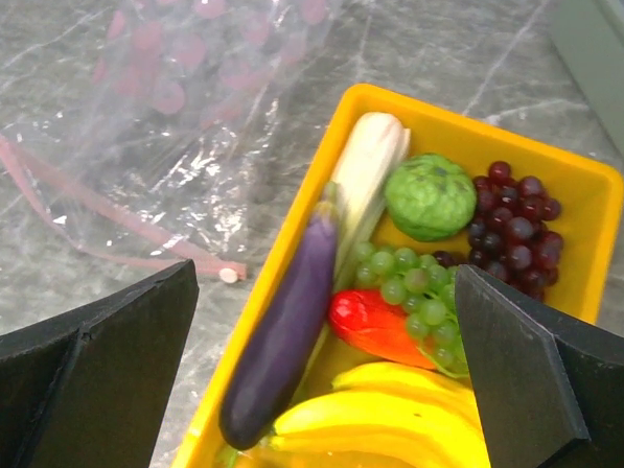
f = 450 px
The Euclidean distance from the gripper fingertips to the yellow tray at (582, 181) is 0.316 m.
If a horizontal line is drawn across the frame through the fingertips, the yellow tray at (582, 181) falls above it.
